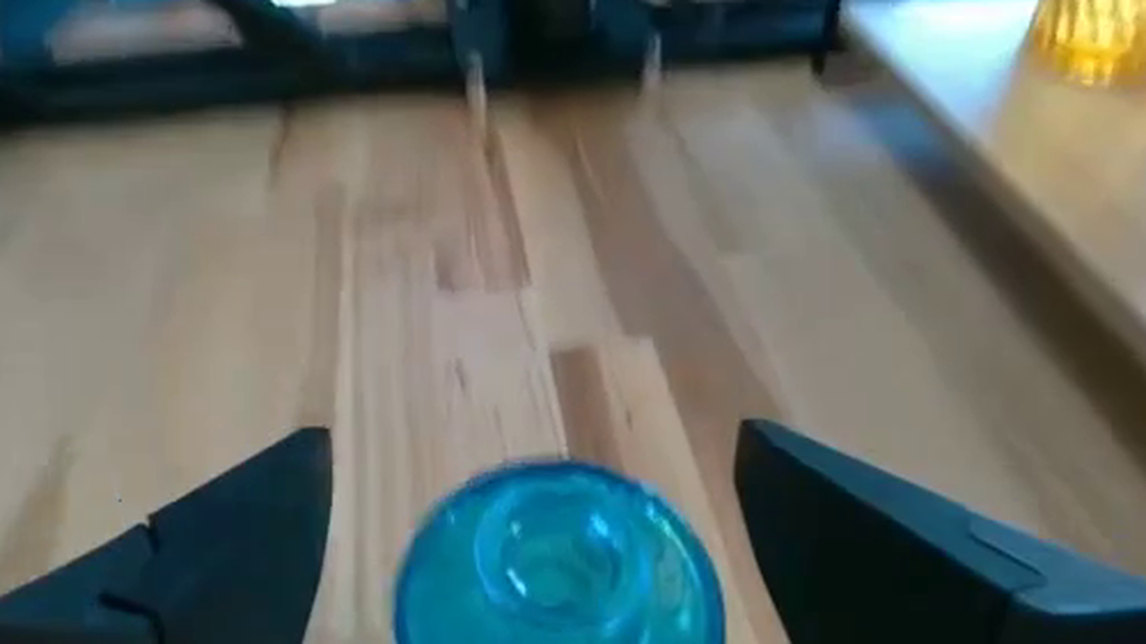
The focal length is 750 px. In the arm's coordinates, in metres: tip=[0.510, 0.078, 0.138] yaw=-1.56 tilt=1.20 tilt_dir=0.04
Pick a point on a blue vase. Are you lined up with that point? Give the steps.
Blue vase: pixel (560, 624)
Going straight down, the gripper lands at: (541, 614)
Gap right in the picture ≈ 0.003 m
Gap up in the picture ≈ 0.000 m
Picture right, in the arm's axes = (cos(yaw), sin(yaw)) = (cos(-1.56), sin(-1.56)) = (0.011, -1.000)
Picture up, in the arm's axes = (-sin(yaw), cos(yaw)) = (1.000, 0.011)
Move = gap right × picture right + gap up × picture up = 0.003 × (0.011, -1.000) + 0.000 × (1.000, 0.011) = (0.000, -0.003) m
New position = tip + move = (0.510, 0.078) + (0.000, -0.003) = (0.510, 0.075) m
Distance to move = √(0.000² + (-0.003)²) = 0.003 m
Lined up (within 0.02 m)? 0.003 < 0.02, so yes
